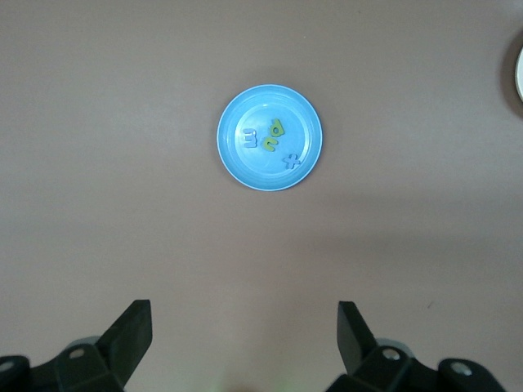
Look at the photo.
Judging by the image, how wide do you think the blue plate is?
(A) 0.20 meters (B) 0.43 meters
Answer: A
